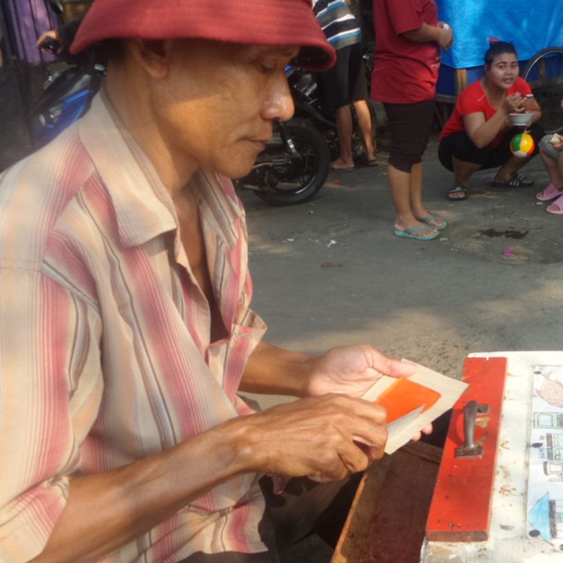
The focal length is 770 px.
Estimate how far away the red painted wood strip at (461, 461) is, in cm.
120.4
